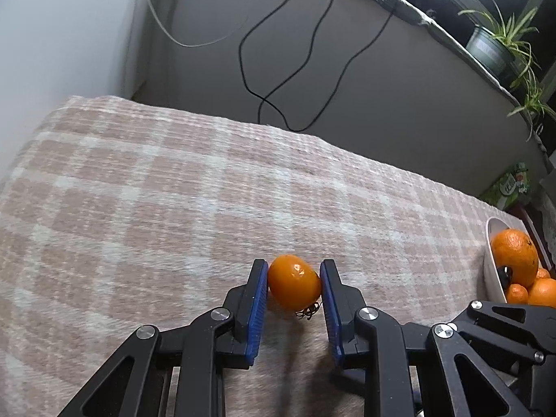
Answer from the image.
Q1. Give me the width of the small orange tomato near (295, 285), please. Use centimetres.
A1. 2.8 cm

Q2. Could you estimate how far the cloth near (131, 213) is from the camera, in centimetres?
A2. 11.8 cm

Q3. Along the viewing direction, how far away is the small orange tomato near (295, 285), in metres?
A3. 0.109 m

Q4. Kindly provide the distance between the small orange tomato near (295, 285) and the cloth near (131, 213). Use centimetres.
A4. 9.7 cm

